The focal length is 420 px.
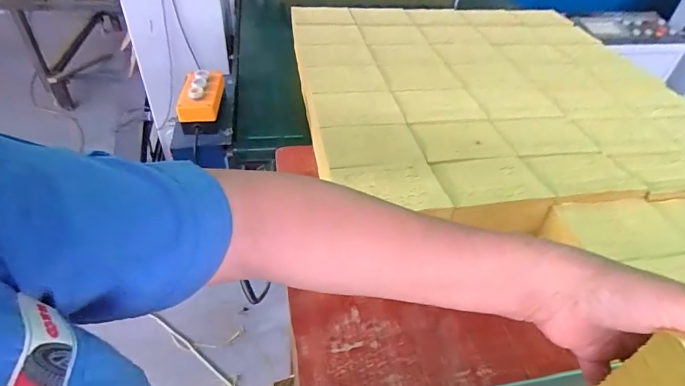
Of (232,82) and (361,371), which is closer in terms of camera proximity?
(361,371)

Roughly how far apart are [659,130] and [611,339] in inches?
26.89

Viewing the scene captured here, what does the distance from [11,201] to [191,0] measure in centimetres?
125.8

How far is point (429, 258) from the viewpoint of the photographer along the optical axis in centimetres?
27.7

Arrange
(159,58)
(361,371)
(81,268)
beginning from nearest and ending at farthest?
(81,268) → (361,371) → (159,58)

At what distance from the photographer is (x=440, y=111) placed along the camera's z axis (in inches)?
31.40

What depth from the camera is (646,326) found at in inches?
9.29

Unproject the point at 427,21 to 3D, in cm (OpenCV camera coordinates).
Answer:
(23.5, -47.5, 115.0)

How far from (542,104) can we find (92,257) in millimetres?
830

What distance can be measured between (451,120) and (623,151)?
0.303 meters

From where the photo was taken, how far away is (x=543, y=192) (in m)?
0.631

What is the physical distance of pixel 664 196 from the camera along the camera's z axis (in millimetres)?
652

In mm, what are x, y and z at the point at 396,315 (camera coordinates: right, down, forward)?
(77, 174, 590)

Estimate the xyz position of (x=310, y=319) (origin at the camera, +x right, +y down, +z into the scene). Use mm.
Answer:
(-44, 174, 573)

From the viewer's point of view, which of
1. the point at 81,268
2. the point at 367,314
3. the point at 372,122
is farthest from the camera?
the point at 372,122

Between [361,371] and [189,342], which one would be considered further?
[189,342]

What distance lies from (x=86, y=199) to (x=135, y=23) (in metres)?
1.321

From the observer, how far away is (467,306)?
28.3 centimetres

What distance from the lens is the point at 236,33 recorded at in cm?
135.2

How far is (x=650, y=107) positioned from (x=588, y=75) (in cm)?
17.1

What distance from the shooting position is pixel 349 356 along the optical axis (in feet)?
1.764

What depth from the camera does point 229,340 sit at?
4.685 feet

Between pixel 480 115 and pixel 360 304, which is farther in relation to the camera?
pixel 480 115
